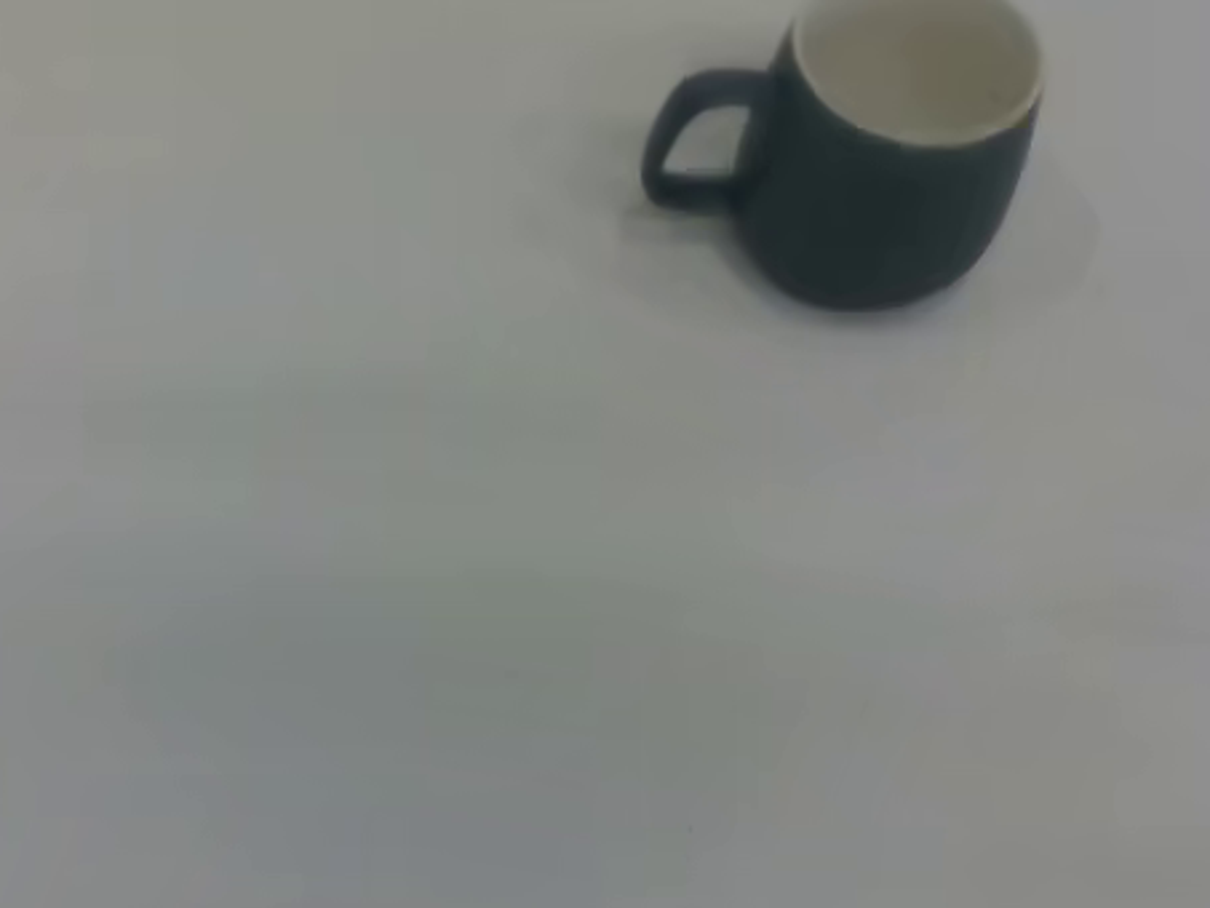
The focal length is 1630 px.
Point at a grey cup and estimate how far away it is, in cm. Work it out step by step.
Position in the image: (890, 148)
Endpoints: (645, 156), (1027, 156)
Size in pixels = 1027 - 645 = 382 px
True size ≈ 12.2 cm
Depth = focal length · true size / size in pixels = 1630 · 12.2 / 382 = 52.1 cm
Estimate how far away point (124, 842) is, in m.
0.48
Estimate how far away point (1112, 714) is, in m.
0.51
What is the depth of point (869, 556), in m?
0.53
